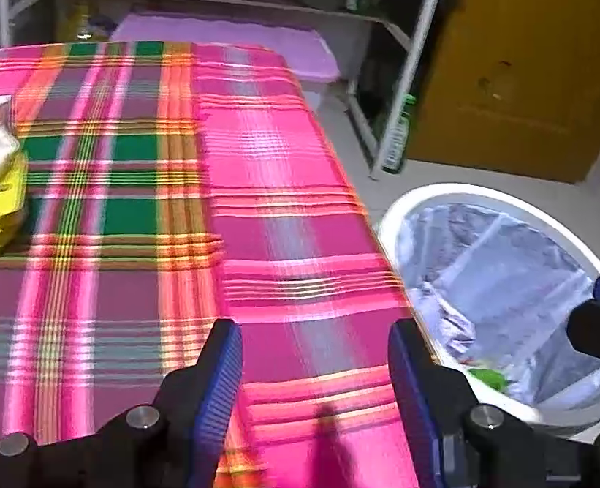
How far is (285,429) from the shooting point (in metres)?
0.184

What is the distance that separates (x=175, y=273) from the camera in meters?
0.237

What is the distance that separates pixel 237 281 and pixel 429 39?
46.10 inches

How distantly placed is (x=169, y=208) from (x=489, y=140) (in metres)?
1.311

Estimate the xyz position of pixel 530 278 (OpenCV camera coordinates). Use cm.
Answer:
(23.4, 3.8, 41.6)

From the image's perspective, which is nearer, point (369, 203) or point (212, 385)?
point (212, 385)

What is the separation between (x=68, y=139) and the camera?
305 millimetres

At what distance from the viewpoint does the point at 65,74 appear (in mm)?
381

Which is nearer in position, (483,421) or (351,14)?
(483,421)

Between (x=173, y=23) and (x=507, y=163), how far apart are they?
3.798 feet

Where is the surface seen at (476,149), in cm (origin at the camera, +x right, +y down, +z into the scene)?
(57.3, -30.2, 136.1)

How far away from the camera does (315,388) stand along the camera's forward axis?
202 mm

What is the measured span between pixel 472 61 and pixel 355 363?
1.191 m

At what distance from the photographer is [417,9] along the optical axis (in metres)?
1.081

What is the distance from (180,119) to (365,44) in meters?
1.235

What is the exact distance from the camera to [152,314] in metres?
0.215

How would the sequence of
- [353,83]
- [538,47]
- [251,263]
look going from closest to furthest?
[251,263] → [538,47] → [353,83]

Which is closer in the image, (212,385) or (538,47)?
(212,385)

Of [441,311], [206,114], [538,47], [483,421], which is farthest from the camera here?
[538,47]

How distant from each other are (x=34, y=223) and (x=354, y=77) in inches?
55.86

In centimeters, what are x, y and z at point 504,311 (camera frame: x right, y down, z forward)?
(21.3, 7.3, 43.4)

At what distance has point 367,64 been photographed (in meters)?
1.383

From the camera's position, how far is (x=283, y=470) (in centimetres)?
16.9
